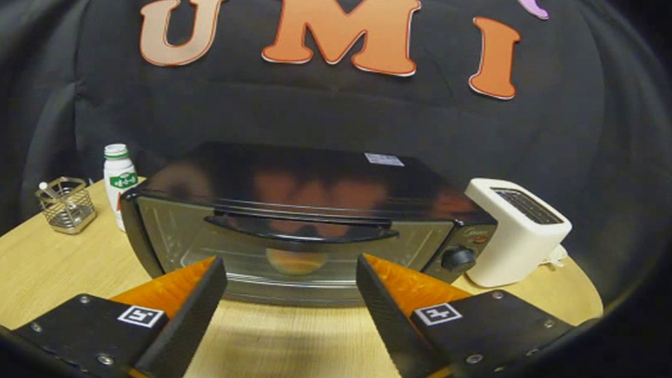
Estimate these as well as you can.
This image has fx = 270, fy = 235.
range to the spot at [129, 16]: 409 mm
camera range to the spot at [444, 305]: 91 mm
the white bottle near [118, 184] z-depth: 314 mm
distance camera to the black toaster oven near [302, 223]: 210 mm
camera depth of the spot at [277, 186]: 255 mm
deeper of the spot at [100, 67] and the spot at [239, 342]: The spot at [100, 67]
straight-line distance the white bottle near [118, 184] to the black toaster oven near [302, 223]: 319 mm
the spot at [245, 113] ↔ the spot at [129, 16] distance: 485 mm
